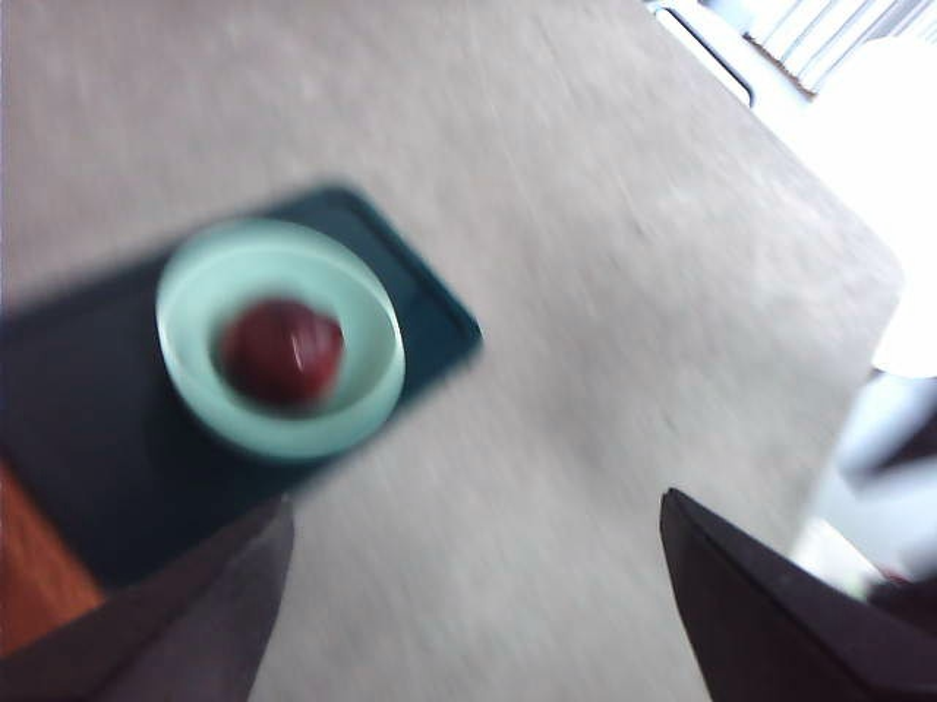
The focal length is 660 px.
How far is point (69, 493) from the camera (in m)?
0.312
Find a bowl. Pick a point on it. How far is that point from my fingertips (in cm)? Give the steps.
Where the fingertips would meet: at (485, 511), depth ~ 12.3 cm
Bowl: at (199, 310), depth ~ 35.5 cm
Ahead = object depth - fingertip depth = 35.5 - 12.3 = 23.2 cm
Right of the fingertips ~ -15.0 cm
Down from the fingertips ~ -5.2 cm
Total distance = sqrt(ahead**2 + right**2 + down**2) = sqrt(23.2**2 + (-15.0)**2 + (-5.2)**2) = 28.1 cm
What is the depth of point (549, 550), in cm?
41.0
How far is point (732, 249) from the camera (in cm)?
67.2
